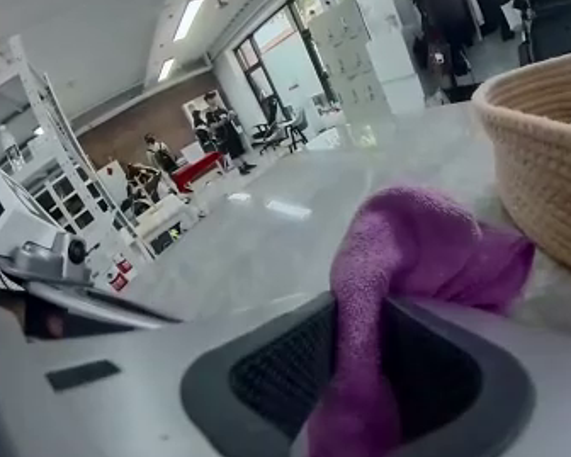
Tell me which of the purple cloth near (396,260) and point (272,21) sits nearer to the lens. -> Looks like the purple cloth near (396,260).
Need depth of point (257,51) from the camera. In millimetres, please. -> 4734 mm from the camera.
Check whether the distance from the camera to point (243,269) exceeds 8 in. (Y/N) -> Y.
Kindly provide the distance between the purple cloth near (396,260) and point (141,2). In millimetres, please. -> About 4032 mm apart.
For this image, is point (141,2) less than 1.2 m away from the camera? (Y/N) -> N.
